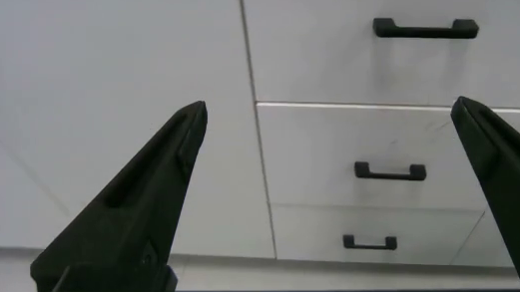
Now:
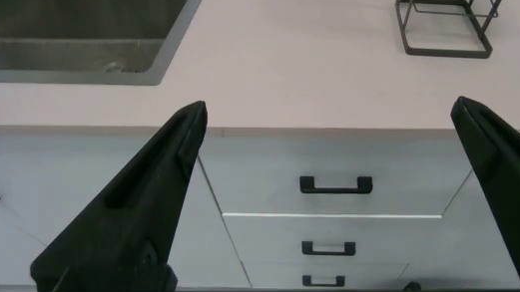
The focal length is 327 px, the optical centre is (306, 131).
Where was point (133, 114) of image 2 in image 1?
out of view
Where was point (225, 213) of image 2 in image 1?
[262, 92]
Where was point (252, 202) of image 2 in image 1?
[300, 65]
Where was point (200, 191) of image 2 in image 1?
[236, 41]
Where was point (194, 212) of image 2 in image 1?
[223, 91]
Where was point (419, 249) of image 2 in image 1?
hidden
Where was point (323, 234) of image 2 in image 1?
[383, 141]
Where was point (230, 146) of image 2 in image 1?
out of view
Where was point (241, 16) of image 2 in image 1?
out of view
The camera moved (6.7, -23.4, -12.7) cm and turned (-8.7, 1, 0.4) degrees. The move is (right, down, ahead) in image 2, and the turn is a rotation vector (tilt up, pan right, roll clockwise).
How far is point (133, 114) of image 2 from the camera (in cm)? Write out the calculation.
Match in image 1: out of view, so can't triangulate
Depth by eye: about 34.7 cm
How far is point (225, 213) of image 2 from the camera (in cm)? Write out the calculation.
Match in image 1: (262, 92)
Lens distortion: small
Corrected for the turn = (262, 92) rotated by (8.7, -1, -0.4) degrees = (254, 40)
Disparity in y = 40 - 213 = -173 px
Pixels from centre = 40 - 131 = -91 px
Depth = (focal length * move down - pixels from centre * move ahead) / disparity = (327 * (-23.4) - (-91) * (-12.7)) / (-173) = (-7651.8 - 1155.7) / (-173) = -8807.5 / (-173) = 50.9 cm
